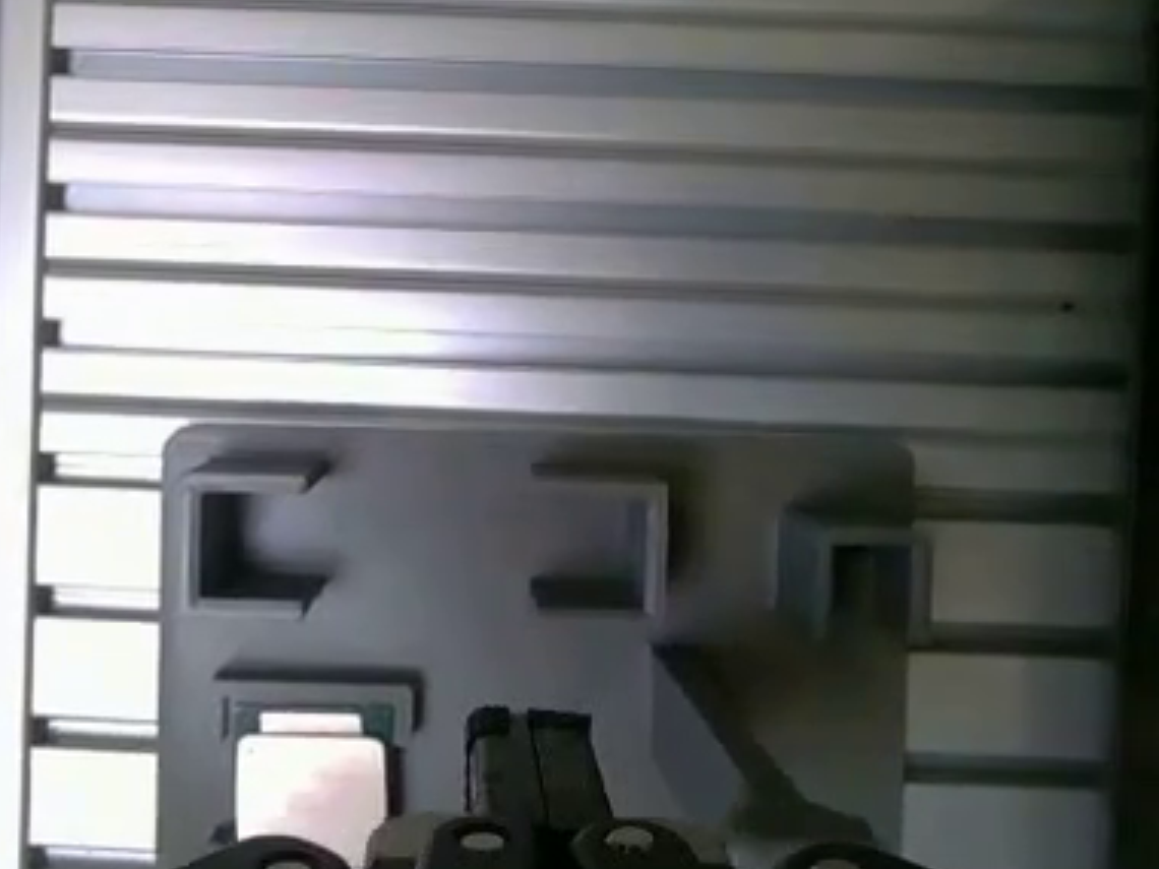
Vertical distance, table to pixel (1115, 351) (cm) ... 0.0
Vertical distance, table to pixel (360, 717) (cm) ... 1.9
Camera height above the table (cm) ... 35.3
